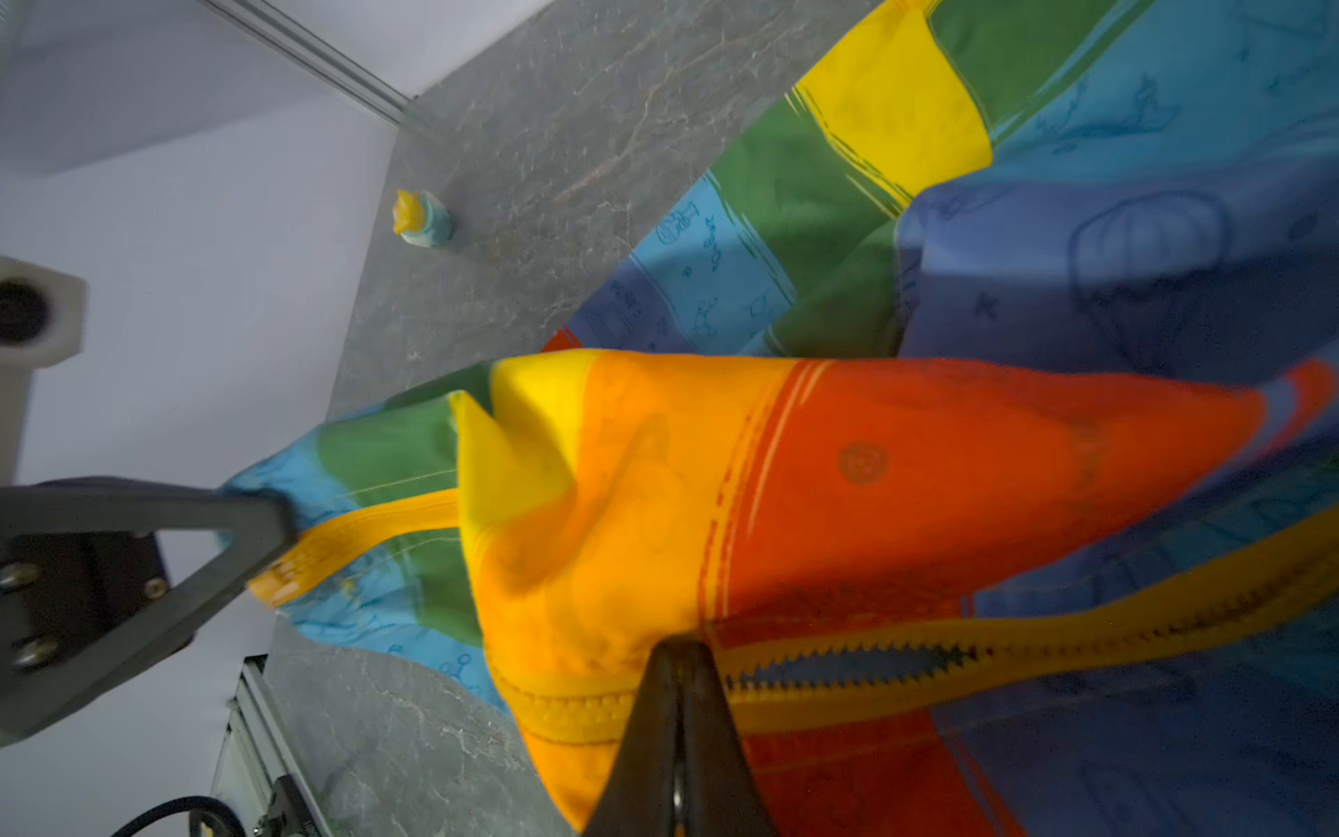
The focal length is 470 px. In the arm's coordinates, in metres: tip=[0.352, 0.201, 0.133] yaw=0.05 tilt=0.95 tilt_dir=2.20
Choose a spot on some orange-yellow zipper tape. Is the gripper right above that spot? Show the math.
Orange-yellow zipper tape: at (377, 529)
Going straight down, the gripper lands at: (847, 610)
Error right in the image: about -0.130 m
Error up in the image: about 0.030 m
Image right, in the arm's axes = (cos(yaw), sin(yaw)) = (cos(0.05), sin(0.05)) = (0.999, 0.050)
Image up, in the arm's axes = (-sin(yaw), cos(yaw)) = (-0.050, 0.999)
Move = error right * image right + error up * image up = -0.130 * (0.999, 0.050) + 0.030 * (-0.050, 0.999) = (-0.131, 0.023) m
Goal = tip + move = (0.352, 0.201) + (-0.131, 0.023) = (0.221, 0.224) m
Length of the move = sqrt((-0.131)^2 + 0.023^2) = 0.133 m
Lined up (within 0.02 m)? 0.133 >= 0.02, so no
